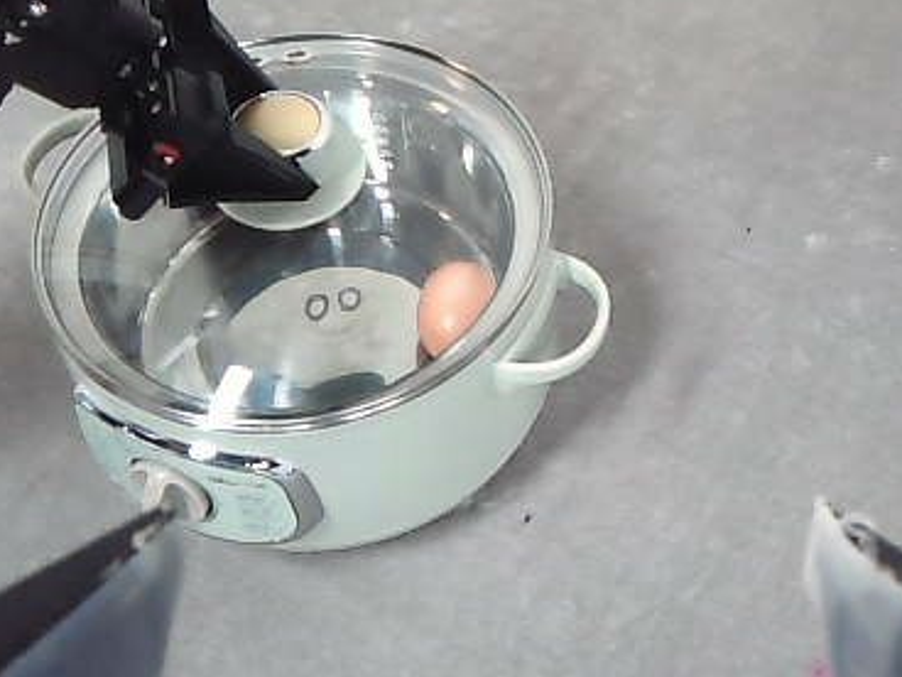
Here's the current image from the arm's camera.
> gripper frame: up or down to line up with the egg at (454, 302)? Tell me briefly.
You'd move down.
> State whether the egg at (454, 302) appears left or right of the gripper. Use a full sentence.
The lateral correction needed for the egg at (454, 302) is to the left.
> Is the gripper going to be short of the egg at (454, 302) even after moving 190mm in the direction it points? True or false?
true
